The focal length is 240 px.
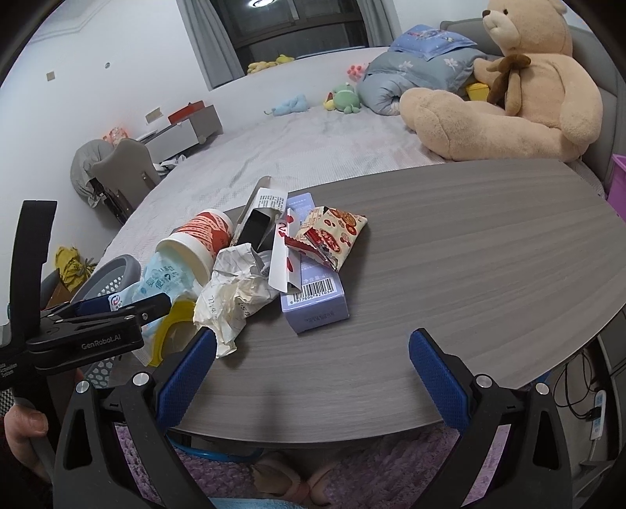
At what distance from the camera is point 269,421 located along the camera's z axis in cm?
13.4

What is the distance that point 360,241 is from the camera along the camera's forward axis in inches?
9.20

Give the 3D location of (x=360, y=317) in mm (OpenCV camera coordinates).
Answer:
(36, 42, 176)

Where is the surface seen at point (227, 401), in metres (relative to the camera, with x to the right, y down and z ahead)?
(-0.064, 0.104, 0.150)

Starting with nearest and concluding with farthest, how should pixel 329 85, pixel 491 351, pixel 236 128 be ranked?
pixel 491 351 < pixel 329 85 < pixel 236 128

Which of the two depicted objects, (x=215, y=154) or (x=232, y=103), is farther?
(x=232, y=103)

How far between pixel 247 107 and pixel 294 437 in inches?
73.46

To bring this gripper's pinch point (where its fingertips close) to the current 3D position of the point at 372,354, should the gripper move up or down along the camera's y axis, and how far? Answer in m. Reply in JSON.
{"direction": "down", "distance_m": 0.027}

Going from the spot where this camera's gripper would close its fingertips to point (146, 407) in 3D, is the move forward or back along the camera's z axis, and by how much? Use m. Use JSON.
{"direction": "back", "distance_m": 0.079}

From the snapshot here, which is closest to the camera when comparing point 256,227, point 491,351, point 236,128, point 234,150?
point 491,351

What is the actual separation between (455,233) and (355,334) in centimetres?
14.2

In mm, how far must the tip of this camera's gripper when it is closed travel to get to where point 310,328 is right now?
48

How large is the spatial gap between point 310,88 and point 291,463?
1.967 metres

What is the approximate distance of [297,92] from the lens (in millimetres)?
1382

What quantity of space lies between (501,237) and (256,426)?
272 millimetres

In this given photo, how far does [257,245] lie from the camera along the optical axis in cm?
21.5

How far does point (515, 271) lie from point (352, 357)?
0.532 feet

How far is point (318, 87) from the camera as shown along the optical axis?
1359 millimetres

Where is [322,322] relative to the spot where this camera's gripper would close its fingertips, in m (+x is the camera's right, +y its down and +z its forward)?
(0.006, 0.008, 0.044)

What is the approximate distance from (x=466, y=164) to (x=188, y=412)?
1.491ft

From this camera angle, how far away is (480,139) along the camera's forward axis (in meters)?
0.420

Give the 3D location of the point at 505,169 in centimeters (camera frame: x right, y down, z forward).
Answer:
(30.1, -14.5, 26.6)

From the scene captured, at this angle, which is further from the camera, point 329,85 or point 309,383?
point 329,85

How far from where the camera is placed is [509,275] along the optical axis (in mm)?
157

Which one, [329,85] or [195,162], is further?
[329,85]

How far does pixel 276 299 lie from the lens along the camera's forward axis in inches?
8.20

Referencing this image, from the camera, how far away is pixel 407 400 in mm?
123
